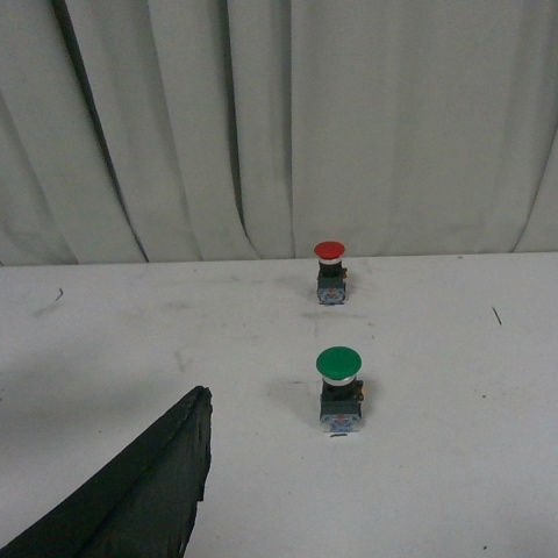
In 3D, how far are the fingertips from the cap at (340, 363)?
A) 23.8 inches
B) 11.5 inches
C) 16.5 inches
D) 34.3 inches
Answer: B) 11.5 inches
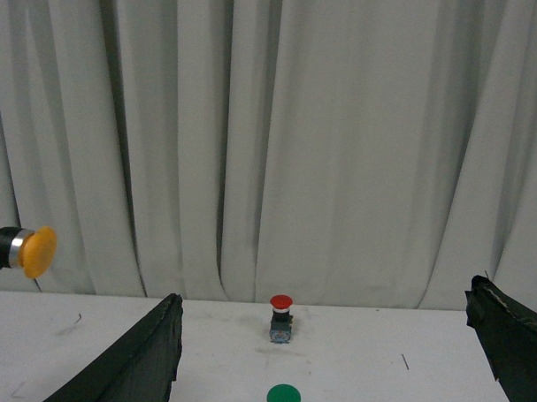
In 3D, how far are the fingertips from the yellow button at (36, 255)?
A) 11.8 inches
B) 8.1 inches
Answer: A) 11.8 inches
